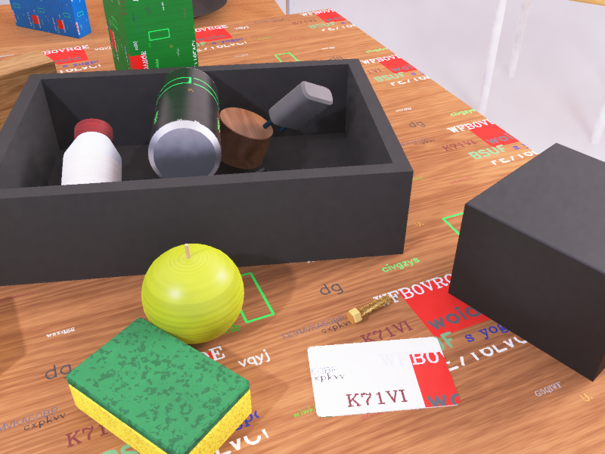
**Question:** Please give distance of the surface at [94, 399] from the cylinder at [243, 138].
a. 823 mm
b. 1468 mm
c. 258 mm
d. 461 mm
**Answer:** c

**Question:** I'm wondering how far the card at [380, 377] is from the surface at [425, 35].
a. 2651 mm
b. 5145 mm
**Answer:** a

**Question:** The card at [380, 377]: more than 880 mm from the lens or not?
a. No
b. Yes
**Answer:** a

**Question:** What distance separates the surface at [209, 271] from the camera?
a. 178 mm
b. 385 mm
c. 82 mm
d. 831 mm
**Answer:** b

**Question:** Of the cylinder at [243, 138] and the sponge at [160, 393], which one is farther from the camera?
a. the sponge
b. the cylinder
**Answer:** b

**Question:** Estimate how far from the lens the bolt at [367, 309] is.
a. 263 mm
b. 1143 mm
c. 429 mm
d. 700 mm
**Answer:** c

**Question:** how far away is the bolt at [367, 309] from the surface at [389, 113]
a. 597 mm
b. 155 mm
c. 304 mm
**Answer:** c

